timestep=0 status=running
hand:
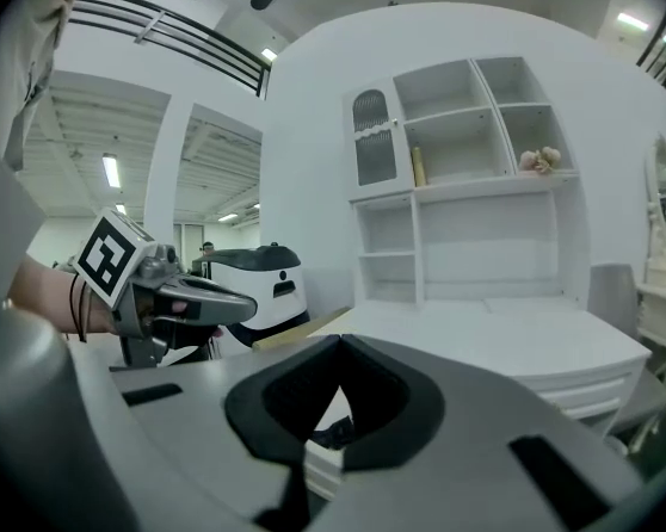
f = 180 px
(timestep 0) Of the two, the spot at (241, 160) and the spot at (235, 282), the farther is the spot at (241, 160).
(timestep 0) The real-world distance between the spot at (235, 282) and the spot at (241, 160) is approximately 266 cm.
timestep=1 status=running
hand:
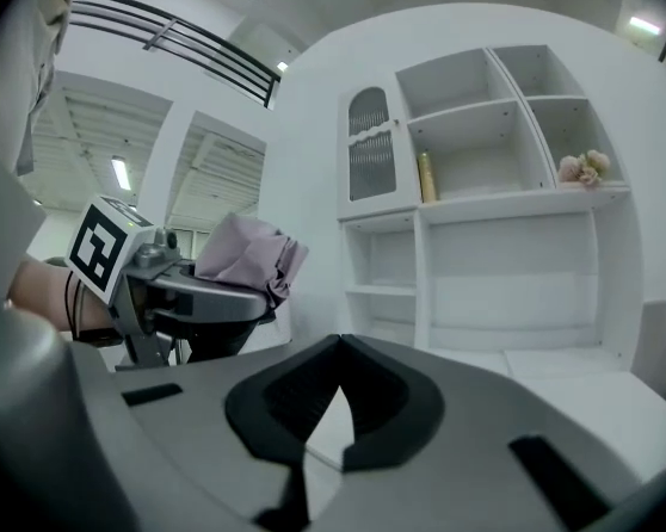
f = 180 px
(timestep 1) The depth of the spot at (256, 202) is 395 cm.
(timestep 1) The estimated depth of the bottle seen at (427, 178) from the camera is 52 cm.
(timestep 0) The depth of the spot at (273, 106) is 146 cm.
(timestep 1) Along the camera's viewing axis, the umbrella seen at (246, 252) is 14 cm out.
